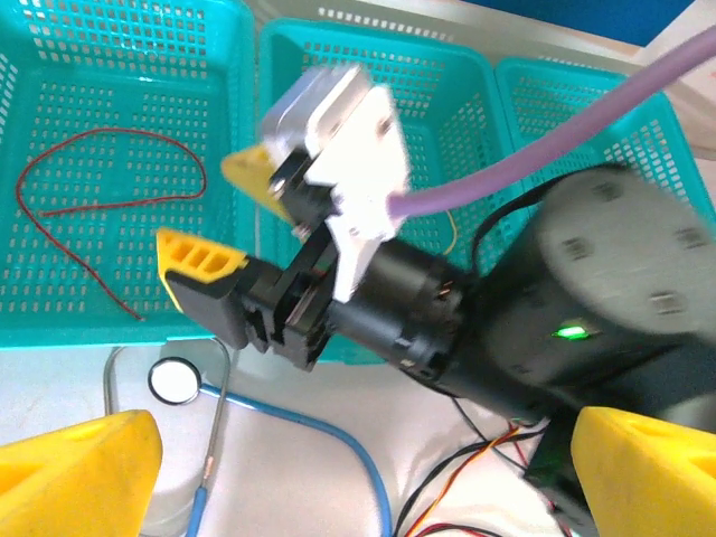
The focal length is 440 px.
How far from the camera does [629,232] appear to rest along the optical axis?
13.2 centimetres

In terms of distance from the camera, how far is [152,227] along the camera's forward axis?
439 millimetres

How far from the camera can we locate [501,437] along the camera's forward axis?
453mm

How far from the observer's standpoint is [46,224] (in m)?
0.412

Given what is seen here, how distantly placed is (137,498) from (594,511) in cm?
9.2

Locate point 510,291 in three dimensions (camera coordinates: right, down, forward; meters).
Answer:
(0.051, 0.008, 0.148)

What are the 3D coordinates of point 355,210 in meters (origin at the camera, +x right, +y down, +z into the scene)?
(-0.001, -0.020, 0.157)

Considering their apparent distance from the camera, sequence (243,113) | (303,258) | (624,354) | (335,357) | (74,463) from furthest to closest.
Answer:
(243,113) > (335,357) > (303,258) > (624,354) > (74,463)

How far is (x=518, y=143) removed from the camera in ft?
1.540

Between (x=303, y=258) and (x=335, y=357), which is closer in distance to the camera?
(x=303, y=258)

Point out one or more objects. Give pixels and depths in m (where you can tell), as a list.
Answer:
- metal disc [175, 382]: 0.383 m
- cable strands [454, 479]

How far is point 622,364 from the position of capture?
140 millimetres

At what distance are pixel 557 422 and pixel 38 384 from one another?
15.77 inches

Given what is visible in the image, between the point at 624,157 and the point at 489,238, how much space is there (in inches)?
11.74

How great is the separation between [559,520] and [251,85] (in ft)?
1.319

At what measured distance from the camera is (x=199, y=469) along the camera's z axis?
37.7cm

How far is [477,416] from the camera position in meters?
0.460

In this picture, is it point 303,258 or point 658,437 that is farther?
point 303,258
